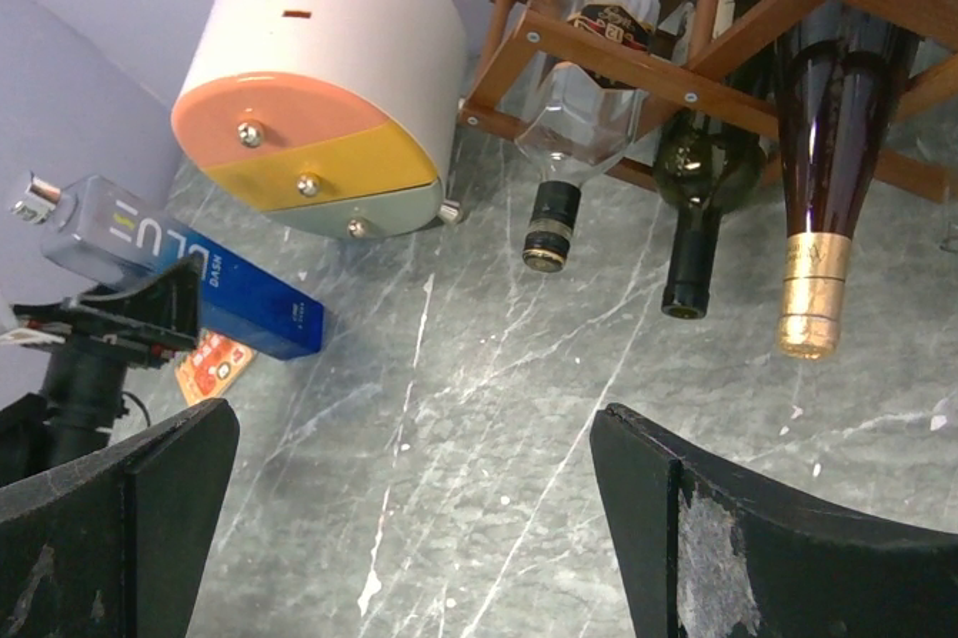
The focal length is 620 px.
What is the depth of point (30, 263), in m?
0.789
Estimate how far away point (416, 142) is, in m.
0.498
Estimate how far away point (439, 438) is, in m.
0.562
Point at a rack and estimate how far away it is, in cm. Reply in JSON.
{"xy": [713, 64], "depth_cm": 35.9}
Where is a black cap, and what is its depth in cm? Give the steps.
Pixel: (557, 199)
Endpoints: (540, 270), (563, 181)
Size in the image = sqrt((563 - 540)^2 + (270 - 181)^2) = 92 px
Physical size: about 5.9 cm
Depth = focal length * physical size / size in the image = 620 * 5.9 / 92 = 39.8 cm
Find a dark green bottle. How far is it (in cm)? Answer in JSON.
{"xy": [708, 163], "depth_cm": 41.5}
